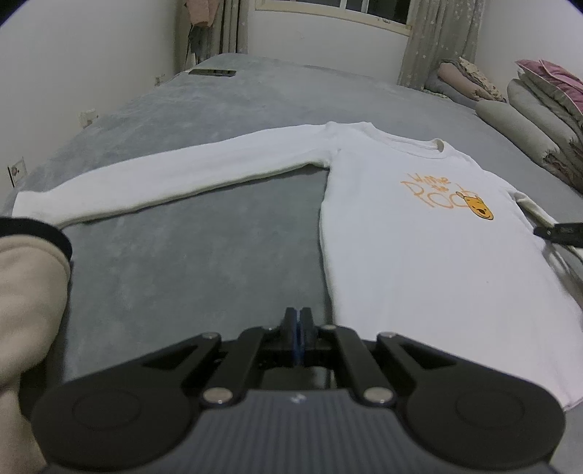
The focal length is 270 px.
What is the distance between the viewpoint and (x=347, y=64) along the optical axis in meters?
2.020

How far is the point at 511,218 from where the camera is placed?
0.304 m

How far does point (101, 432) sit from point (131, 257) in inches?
6.42

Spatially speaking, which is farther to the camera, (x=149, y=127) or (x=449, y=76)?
(x=449, y=76)

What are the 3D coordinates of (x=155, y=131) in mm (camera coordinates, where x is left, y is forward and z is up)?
(211, 334, 177)

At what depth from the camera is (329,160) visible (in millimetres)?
309

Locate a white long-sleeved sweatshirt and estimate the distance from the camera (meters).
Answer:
[419, 233], 0.240 meters

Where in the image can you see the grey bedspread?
(182, 270)

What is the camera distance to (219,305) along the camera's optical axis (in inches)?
6.39

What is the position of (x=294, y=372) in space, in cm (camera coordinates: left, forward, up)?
(0.2, 13.2, -6.3)

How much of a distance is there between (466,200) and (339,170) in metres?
0.183

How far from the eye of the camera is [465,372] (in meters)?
0.060

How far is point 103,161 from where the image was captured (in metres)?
0.257

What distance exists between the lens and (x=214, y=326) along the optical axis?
0.151 m

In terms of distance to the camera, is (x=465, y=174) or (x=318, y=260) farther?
(x=465, y=174)

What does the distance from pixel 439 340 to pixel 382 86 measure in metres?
1.140

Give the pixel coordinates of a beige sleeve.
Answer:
(29, 310)

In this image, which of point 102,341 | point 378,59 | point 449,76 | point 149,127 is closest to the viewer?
point 102,341

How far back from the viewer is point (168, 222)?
207 millimetres

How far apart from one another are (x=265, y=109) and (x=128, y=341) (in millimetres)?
466
